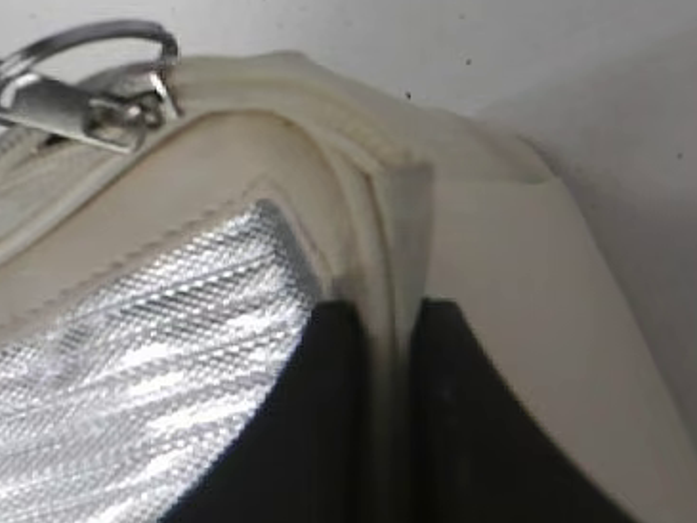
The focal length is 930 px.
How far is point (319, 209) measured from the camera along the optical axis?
11.9 centimetres

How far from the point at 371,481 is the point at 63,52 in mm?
233

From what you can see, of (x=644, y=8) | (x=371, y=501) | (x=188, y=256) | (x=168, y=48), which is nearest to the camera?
(x=371, y=501)

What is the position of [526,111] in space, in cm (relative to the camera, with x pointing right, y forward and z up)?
(4.5, 23.5, 3.8)

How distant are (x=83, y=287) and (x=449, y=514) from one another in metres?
0.075

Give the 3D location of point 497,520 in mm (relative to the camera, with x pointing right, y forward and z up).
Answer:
(12, 74, -20)

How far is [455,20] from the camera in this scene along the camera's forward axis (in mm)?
241

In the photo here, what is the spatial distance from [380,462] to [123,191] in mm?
54

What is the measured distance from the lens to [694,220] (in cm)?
22.1

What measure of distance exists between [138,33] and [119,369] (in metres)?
0.174

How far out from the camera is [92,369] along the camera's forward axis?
13.6cm

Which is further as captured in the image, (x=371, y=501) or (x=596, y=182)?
(x=596, y=182)

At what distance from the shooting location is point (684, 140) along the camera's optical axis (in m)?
0.220

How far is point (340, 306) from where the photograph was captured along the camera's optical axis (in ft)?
0.386

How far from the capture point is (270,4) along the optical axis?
0.264m

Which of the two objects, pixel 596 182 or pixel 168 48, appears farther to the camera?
pixel 168 48

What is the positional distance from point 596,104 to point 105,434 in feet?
0.479

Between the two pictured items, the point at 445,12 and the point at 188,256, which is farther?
the point at 445,12

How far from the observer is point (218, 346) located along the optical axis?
127mm

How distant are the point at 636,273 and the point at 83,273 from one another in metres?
0.144

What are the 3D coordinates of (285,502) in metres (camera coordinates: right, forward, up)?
(-0.005, 0.078, -0.019)

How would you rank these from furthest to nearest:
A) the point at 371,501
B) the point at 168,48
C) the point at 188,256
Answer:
the point at 168,48 > the point at 188,256 > the point at 371,501

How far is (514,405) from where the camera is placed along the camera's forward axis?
0.092 m
